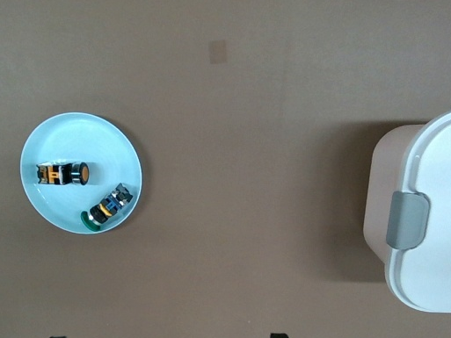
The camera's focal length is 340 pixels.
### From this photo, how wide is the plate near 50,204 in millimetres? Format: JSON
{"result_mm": 187}

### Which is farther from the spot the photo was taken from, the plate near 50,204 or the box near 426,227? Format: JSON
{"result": "plate"}

